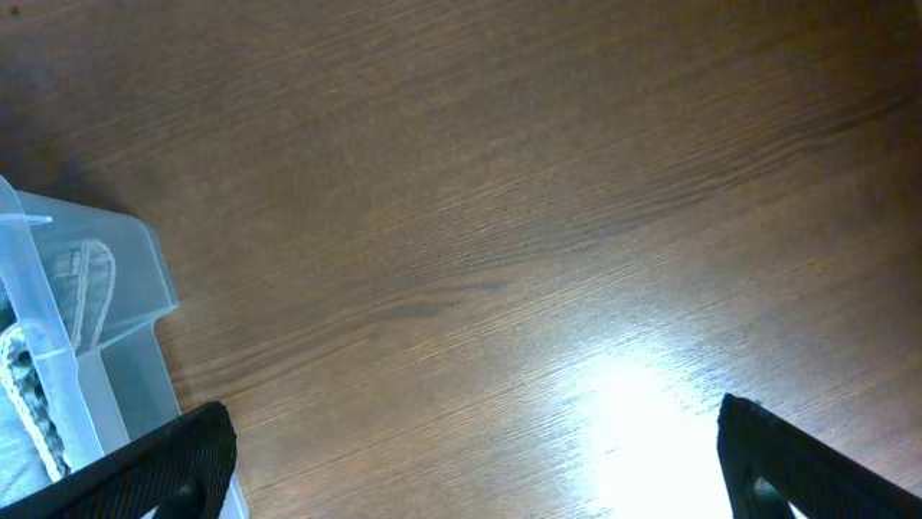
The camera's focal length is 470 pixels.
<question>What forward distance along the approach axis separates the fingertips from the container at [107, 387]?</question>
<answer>93 millimeters.</answer>
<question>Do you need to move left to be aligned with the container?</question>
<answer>Yes.</answer>
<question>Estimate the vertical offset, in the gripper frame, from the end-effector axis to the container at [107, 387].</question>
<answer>Down: 69 millimeters.</answer>
